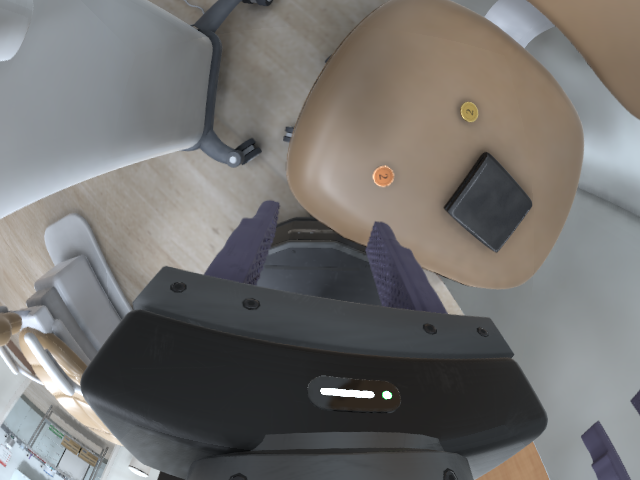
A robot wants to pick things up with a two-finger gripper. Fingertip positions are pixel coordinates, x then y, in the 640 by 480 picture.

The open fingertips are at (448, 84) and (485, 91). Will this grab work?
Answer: No

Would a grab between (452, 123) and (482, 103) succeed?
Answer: Yes

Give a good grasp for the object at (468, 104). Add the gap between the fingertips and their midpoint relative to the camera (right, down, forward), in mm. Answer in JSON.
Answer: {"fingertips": [[454, 98], [478, 125]], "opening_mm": 46, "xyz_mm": [172, -150, 263]}

